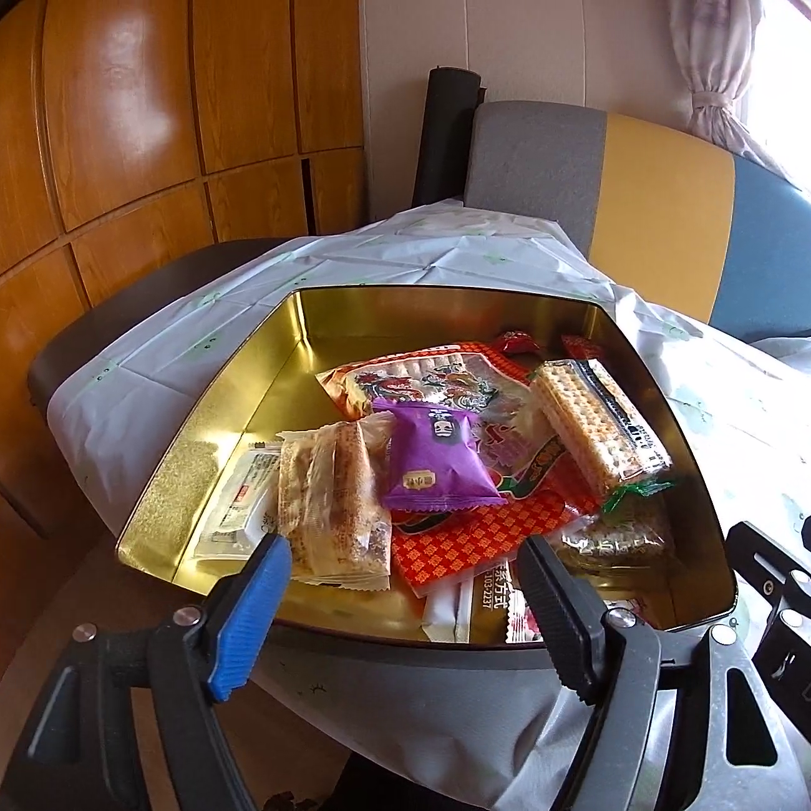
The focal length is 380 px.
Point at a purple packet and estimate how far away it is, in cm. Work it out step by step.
Pixel: (434, 458)
Edge pixels: (433, 403), (445, 514)
Size in pixels = sqrt((445 - 433)**2 + (514 - 403)**2) = 112 px
Real size ~ 5.4 cm
Depth = focal length * real size / size in pixels = 380 * 5.4 / 112 = 18.3 cm
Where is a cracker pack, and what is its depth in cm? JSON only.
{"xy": [599, 421], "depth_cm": 18.2}
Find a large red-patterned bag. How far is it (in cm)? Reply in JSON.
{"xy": [437, 380], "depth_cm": 25.8}
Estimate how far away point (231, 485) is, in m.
0.207
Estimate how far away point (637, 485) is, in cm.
16.0
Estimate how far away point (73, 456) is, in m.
0.266
